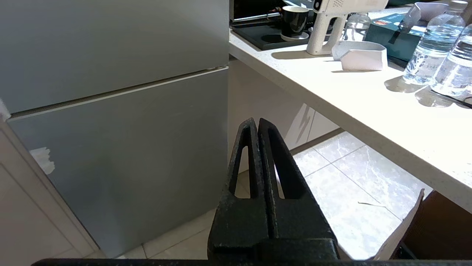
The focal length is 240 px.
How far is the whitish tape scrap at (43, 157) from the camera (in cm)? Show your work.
Real span: about 7.8 cm
Edge pixels: (37, 148), (53, 170)
Span in the image = sqrt((53 - 37)^2 + (170 - 148)^2) = 27 px
Depth = focal length * real span / span in the image = 240 * 7.8 / 27 = 69.3 cm
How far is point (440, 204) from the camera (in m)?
0.919
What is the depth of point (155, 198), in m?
0.976
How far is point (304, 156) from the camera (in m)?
1.566
